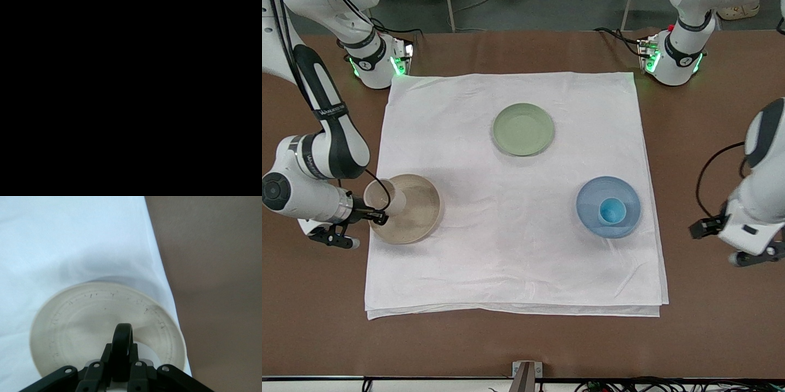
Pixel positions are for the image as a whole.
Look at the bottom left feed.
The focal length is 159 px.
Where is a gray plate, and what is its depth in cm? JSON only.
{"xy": [82, 318], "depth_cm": 23.7}
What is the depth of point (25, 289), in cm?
23.6
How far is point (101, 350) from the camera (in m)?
0.252
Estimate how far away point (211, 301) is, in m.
0.223
